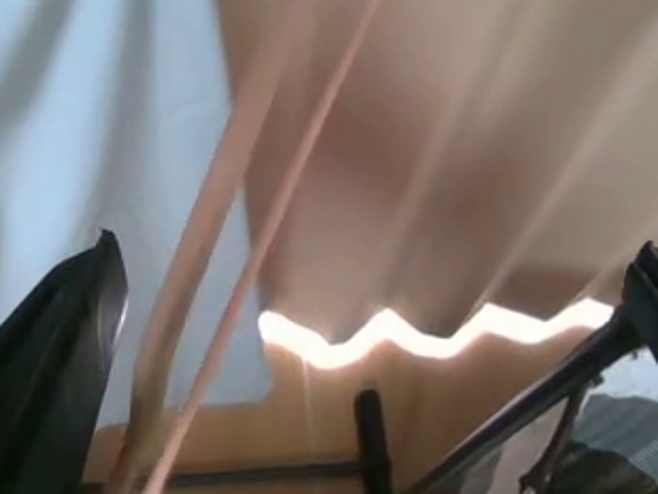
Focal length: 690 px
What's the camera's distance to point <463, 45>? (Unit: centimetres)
58.4 centimetres
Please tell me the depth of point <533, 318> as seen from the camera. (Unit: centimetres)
112.7 centimetres
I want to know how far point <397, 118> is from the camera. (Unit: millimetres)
654 millimetres
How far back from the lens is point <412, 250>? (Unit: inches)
35.4 inches
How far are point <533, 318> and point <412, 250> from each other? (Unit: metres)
0.341 metres
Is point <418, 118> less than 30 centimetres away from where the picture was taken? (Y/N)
N
